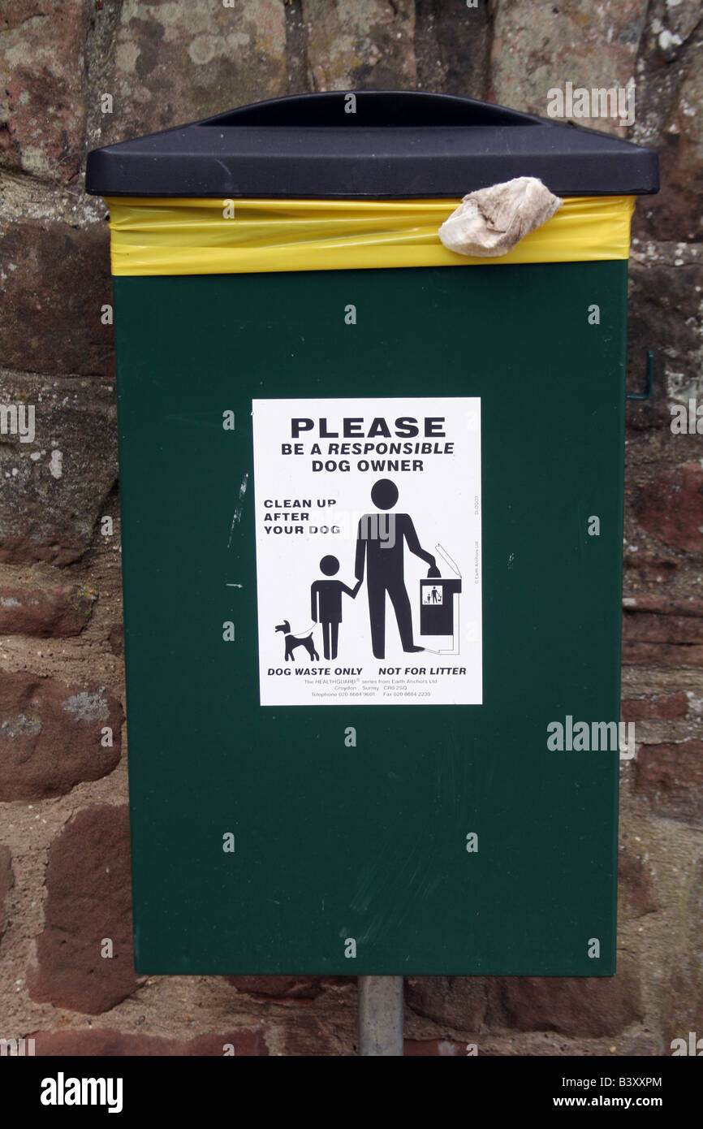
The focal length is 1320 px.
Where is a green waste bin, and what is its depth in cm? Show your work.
Pixel: (372, 538)
Edges: (358, 98), (378, 972)
Apparent span = √((378 - 358)² + (972 - 98)²) = 874 px
Actual span ≈ 59.6 cm
Depth = focal length · actual span / apparent span = 1320 · 59.6 / 874 = 90.0 cm
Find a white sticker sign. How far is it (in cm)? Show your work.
Pixel: (369, 550)
Edges: (364, 401), (372, 703)
Apparent span = √((372 - 364)² + (703 - 401)²) = 302 px
Actual span ≈ 20.6 cm
Depth = focal length · actual span / apparent span = 1320 · 20.6 / 302 = 90.0 cm
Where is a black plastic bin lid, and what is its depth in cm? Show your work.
Pixel: (370, 153)
Edges: (90, 153), (650, 149)
Apparent span = √((650 - 90)² + (153 - 149)²) = 560 px
Actual span ≈ 36.8 cm
Depth = focal length · actual span / apparent span = 1320 · 36.8 / 560 = 86.7 cm
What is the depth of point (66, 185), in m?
1.096
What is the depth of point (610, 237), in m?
0.871
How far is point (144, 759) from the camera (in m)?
0.923
